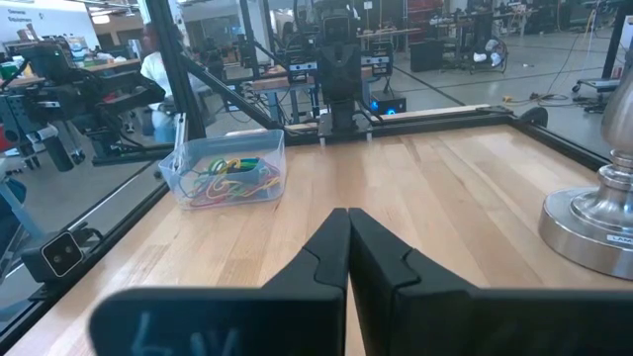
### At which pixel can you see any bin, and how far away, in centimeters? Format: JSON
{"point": [269, 157], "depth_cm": 51.0}

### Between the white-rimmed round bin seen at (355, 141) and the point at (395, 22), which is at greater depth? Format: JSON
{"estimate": null}

